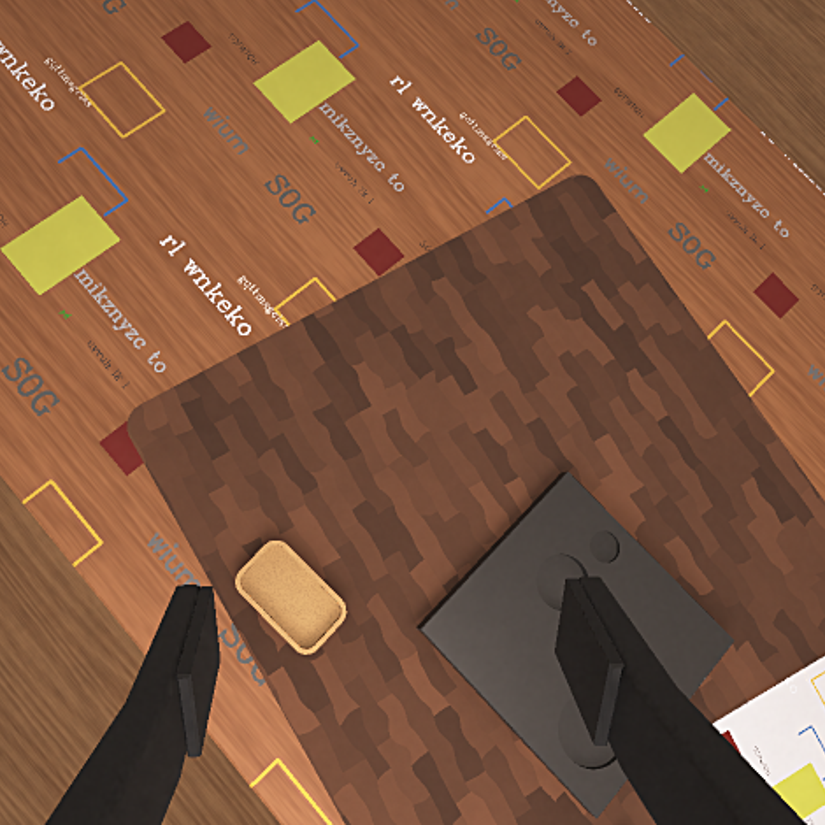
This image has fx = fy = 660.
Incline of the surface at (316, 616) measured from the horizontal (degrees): 0°
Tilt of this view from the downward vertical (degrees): 17°
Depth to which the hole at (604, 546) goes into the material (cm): 0.3 cm
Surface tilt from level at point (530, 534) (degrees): 0°
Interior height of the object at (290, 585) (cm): 0.8 cm
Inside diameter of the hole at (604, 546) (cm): 2.2 cm
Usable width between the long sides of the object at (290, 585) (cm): 3.7 cm
